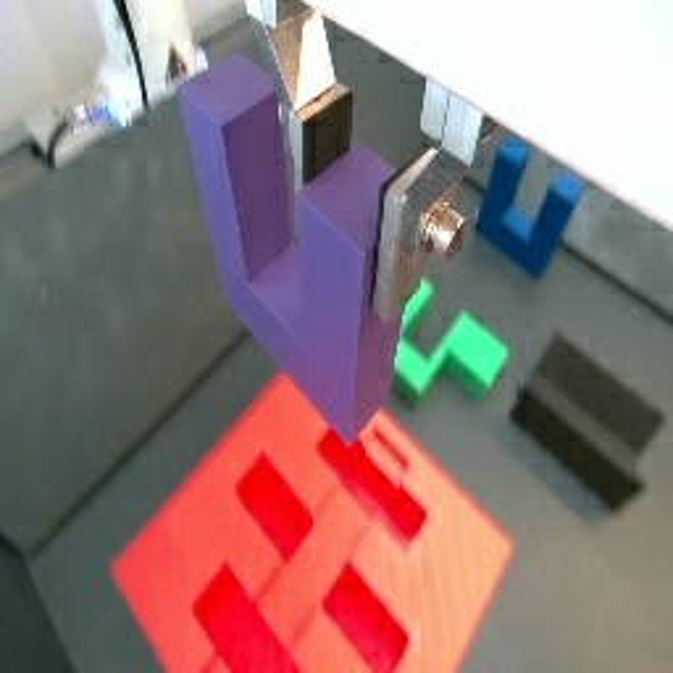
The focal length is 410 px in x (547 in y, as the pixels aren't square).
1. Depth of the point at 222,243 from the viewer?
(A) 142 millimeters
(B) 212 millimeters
(B) 212 millimeters
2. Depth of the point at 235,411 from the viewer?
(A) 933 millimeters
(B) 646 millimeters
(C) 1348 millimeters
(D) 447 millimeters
(D) 447 millimeters
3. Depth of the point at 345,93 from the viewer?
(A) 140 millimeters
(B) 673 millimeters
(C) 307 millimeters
(A) 140 millimeters
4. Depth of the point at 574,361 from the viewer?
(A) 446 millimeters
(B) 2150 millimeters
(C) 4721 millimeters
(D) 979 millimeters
(A) 446 millimeters
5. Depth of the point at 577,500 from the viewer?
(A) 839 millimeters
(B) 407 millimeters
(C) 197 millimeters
(B) 407 millimeters
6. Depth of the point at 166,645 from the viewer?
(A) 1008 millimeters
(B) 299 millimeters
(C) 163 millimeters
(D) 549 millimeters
(B) 299 millimeters
